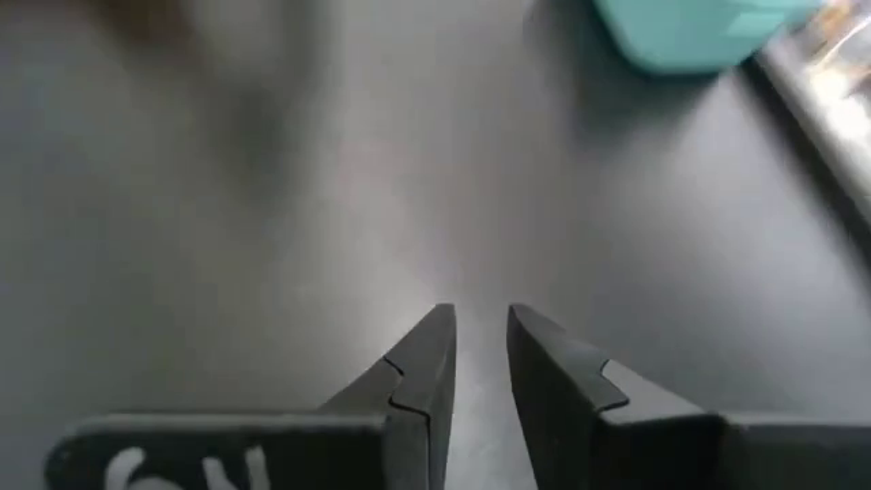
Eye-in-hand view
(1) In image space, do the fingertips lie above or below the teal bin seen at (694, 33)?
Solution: In the photo, the fingertips are below the teal bin seen at (694, 33).
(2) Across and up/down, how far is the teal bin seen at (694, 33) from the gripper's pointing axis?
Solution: Shift 16.9 cm right and 8.9 cm up.
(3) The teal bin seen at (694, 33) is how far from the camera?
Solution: Looks like 31.1 cm.
